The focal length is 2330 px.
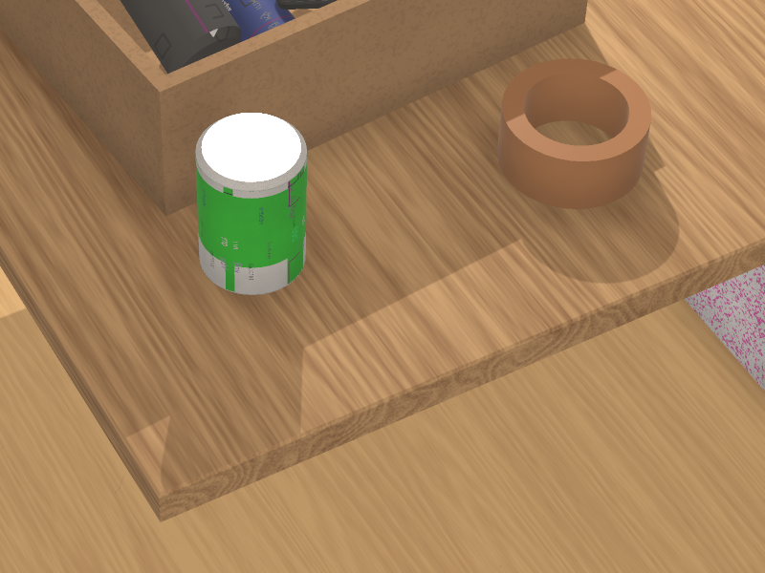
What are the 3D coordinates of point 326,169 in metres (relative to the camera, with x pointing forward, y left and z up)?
(1.692, 0.041, 0.085)

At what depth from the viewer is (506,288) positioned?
1.62 m

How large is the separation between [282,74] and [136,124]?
0.11 metres

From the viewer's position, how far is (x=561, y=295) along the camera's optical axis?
1.62 meters

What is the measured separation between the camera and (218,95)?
1.60 m

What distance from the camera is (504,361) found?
1590mm

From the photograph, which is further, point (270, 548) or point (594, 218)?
point (270, 548)

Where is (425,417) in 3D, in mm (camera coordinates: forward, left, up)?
(2352, -43, -132)

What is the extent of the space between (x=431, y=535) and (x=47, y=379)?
0.43m

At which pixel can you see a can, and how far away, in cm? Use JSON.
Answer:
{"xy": [251, 202], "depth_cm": 153.5}

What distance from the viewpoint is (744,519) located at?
228.0 centimetres

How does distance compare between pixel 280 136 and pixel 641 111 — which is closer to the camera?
pixel 280 136

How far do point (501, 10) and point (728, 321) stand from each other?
761 millimetres

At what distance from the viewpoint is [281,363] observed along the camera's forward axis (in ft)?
5.14

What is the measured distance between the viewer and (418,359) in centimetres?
157.3

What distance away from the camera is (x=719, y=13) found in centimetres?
182.2

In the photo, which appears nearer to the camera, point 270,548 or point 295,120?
point 295,120

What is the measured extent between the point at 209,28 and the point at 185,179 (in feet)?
0.37
